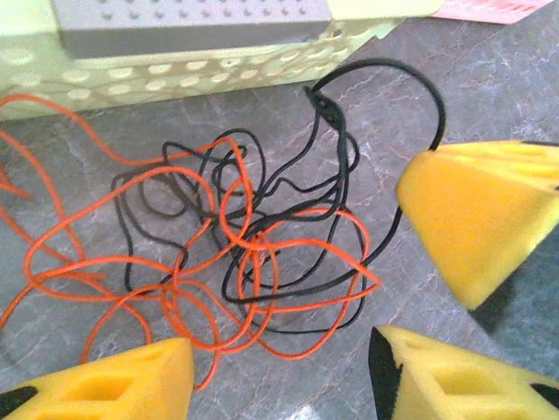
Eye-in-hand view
Who's closer to the camera, the surface at (521,385) or the surface at (53,57)? the surface at (521,385)
Camera distance of the surface at (273,310)? 17.0 cm
I need to know which of the surface at (318,57) and the surface at (269,41) is farther from the camera. the surface at (318,57)
